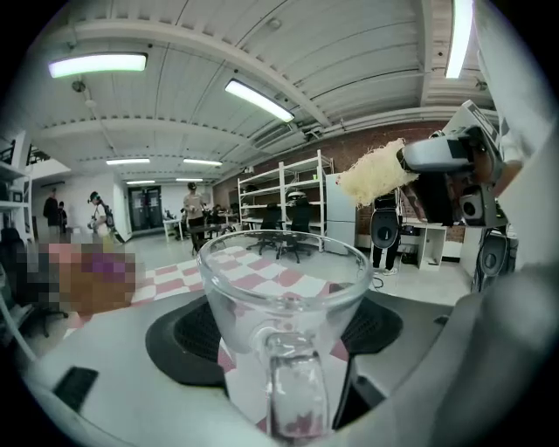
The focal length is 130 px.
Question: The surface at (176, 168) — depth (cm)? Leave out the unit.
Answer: 443.5

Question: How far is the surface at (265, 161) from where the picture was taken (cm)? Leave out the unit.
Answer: 421.1

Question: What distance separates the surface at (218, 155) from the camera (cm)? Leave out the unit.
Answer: 416.1

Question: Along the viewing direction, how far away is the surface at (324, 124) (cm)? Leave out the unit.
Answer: 239.5

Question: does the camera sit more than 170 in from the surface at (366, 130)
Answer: no

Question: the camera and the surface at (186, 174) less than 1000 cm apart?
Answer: yes

